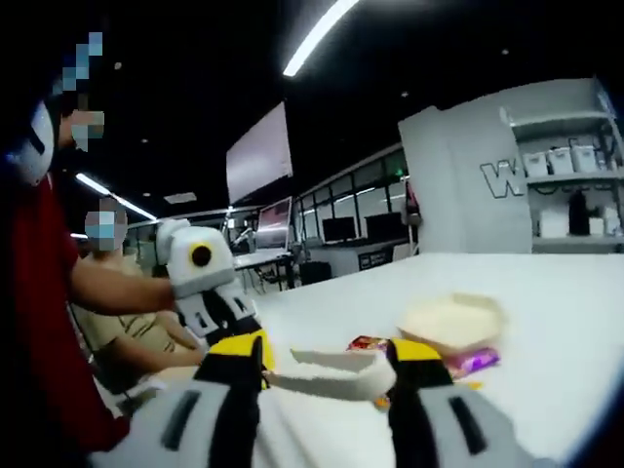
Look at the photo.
**how about point column 231, row 319, is it farther than 0.39 m from the camera
Options: No | Yes**
No

**closest to cam between point column 465, row 334 and point column 350, row 257?
Options: point column 465, row 334 | point column 350, row 257**
point column 465, row 334

**Please tell me whether point column 172, row 268 or point column 442, row 248 is farther from the camera.
Options: point column 172, row 268 | point column 442, row 248**
point column 442, row 248

**Point column 341, row 261 — depth?
Options: 1.63 m | 1.04 m | 2.54 m**
2.54 m

**Estimate the distance that separates point column 353, row 264 and point column 172, row 268.
Options: 2.29 m | 1.12 m | 0.55 m | 4.68 m**
2.29 m

**How far does the camera sit from point column 353, row 264?
Options: 2.38 m | 3.59 m | 1.58 m**
2.38 m

